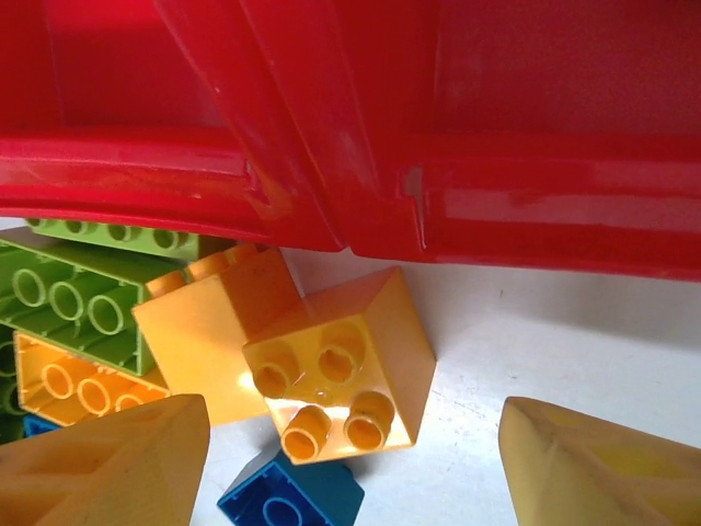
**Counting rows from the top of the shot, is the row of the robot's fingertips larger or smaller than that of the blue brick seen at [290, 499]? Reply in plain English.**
The row number is smaller for the robot's fingertips.

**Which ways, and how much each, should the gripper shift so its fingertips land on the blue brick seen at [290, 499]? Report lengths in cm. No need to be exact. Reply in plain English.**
About 2 centimetres left, 5 centimetres down and 1 centimetre forward.

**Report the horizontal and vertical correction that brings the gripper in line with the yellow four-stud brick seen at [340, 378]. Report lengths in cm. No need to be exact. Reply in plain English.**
Move the gripper 0 centimetres left and 1 centimetre up.

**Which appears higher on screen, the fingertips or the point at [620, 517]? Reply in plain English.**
The fingertips are higher in the picture.

